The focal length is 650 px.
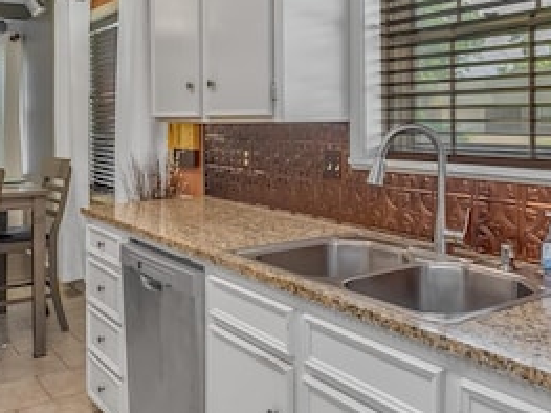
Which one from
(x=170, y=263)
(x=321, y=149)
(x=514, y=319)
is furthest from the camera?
(x=321, y=149)

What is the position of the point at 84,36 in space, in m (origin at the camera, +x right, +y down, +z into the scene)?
(-1.44, -1.30, 4.85)

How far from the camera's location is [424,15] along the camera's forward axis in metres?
2.14

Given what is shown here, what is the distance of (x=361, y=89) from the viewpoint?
233 centimetres

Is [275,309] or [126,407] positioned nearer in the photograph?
[275,309]

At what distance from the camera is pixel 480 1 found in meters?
1.94

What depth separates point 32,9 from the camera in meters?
5.83

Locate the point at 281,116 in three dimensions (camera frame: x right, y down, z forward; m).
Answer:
(0.02, -0.32, 2.24)

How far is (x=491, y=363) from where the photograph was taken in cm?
113

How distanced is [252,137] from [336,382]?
5.40ft

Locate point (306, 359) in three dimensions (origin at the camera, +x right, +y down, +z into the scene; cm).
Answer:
(8, 36, 161)

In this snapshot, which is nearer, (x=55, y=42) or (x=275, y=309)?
(x=275, y=309)

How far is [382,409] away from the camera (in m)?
1.38

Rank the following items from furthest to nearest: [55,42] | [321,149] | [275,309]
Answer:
[55,42] → [321,149] → [275,309]

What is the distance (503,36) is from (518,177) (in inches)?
17.0

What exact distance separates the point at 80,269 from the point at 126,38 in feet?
7.84

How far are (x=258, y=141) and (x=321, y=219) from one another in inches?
22.7

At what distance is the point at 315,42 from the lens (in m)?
2.26

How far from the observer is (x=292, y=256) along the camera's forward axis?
80.8 inches

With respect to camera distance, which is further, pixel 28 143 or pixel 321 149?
pixel 28 143

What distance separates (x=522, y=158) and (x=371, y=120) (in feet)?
2.00

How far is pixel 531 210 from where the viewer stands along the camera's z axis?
1.76m

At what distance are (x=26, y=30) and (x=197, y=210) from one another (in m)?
4.53
